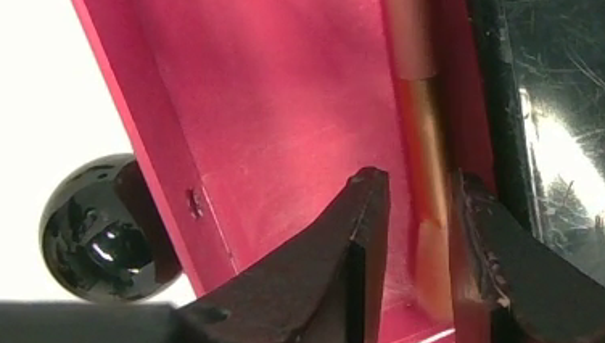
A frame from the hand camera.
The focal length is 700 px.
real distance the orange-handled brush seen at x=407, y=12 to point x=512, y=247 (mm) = 73
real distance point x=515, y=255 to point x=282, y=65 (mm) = 86
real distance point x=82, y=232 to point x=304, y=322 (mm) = 87
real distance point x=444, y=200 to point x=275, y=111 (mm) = 45
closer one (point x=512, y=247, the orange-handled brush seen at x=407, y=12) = point x=512, y=247
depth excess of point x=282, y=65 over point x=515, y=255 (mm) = 71
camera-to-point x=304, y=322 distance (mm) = 68
